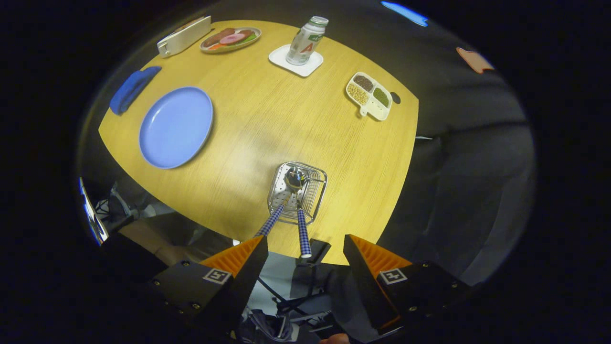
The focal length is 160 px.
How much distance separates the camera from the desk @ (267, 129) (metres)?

Approximately 0.303 metres

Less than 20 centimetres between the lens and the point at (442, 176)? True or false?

False

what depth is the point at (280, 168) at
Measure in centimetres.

Approximately 29.8 centimetres

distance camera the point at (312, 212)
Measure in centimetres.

Approximately 33.1 centimetres

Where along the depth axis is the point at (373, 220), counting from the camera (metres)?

Approximately 0.372 metres

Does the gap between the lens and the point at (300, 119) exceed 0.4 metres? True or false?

False

